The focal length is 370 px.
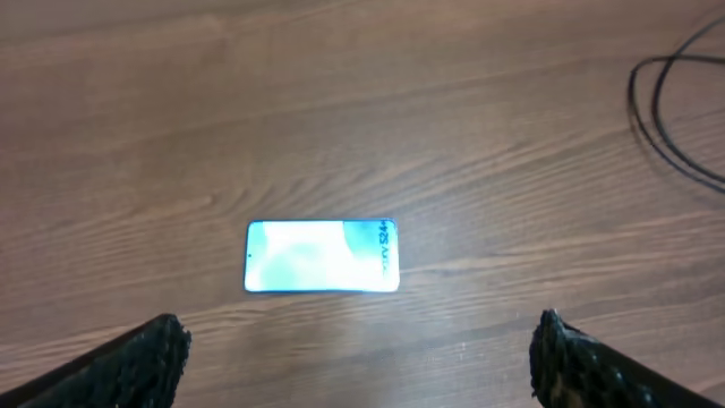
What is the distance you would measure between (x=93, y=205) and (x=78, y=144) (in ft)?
0.27

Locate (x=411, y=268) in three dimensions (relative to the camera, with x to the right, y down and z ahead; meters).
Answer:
(0.051, 0.067, 0.391)

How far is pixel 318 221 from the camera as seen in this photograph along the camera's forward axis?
40.2 cm

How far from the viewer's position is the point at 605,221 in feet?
1.35

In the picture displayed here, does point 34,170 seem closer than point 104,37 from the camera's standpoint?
Yes

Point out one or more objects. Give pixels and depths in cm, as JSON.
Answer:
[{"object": "phone", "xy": [323, 257], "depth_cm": 38.3}]

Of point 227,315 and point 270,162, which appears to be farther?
point 270,162

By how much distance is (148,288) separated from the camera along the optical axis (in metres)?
0.38

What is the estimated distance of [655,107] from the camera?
454 mm

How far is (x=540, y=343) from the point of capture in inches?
3.78

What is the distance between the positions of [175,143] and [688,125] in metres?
0.62

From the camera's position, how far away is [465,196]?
0.41 m

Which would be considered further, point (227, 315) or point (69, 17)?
point (69, 17)

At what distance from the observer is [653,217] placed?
41.3cm

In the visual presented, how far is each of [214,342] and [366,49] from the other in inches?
15.13

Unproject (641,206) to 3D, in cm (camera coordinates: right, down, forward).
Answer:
(31.8, 0.2, 41.7)

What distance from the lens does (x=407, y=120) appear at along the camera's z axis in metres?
0.44

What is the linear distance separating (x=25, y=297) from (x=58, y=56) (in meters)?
0.30
